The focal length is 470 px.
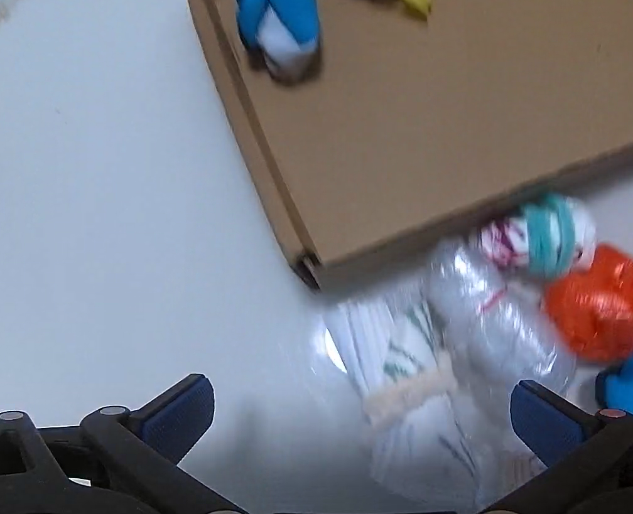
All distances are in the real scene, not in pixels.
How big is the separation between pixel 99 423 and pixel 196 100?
198mm

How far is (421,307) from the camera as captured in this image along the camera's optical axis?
0.19 metres

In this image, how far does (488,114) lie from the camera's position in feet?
0.70

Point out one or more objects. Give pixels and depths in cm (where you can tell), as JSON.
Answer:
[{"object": "shallow cardboard box", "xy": [493, 115], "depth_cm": 21.3}, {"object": "white table", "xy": [53, 203], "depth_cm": 24.2}, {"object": "clear bag", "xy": [486, 310]}]

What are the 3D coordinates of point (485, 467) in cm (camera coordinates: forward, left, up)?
(16.6, -6.7, -8.5)

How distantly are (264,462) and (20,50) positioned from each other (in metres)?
0.36

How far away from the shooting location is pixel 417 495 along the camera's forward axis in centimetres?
17.1

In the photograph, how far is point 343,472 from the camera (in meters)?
0.18

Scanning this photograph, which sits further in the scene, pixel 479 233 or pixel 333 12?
pixel 333 12

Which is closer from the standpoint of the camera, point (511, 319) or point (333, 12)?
point (511, 319)

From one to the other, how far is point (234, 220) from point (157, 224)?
0.04 meters

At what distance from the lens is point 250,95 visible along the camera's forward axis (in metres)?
0.24

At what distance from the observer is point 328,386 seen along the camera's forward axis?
18.9cm

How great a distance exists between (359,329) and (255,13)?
0.16m

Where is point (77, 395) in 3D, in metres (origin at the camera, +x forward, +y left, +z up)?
(0.207, 0.123, -0.067)

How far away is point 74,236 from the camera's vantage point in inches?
9.15

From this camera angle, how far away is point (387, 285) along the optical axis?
0.655 ft
